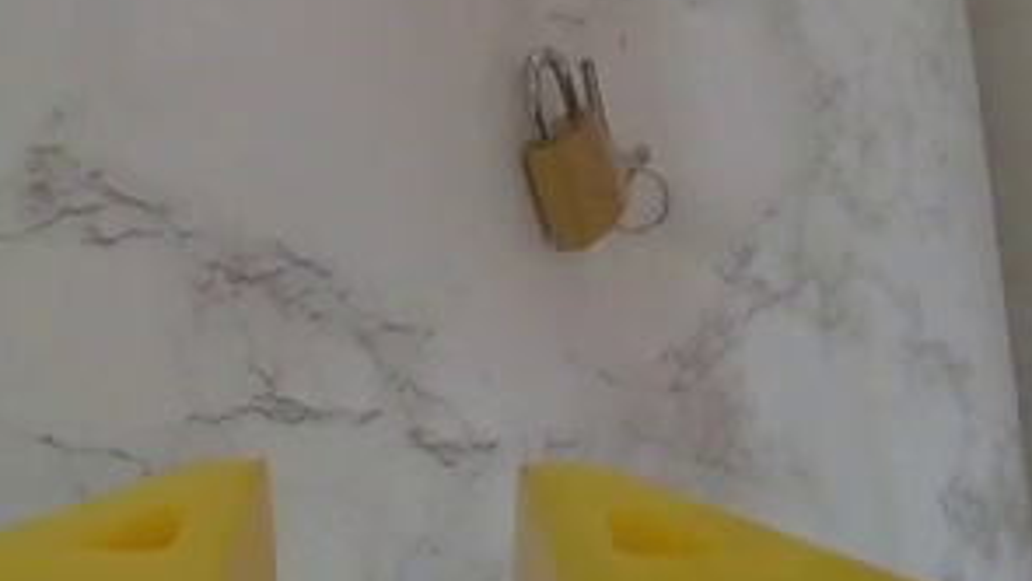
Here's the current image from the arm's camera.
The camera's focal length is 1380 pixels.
### how long is the thing, the padlock
Use a full sentence.
Judging from the image, the padlock is about 4.3 centimeters long.

### What's the z-distance of the padlock from the camera? Use a full sentence.
The padlock appears at a camera distance of 29.5 centimeters.

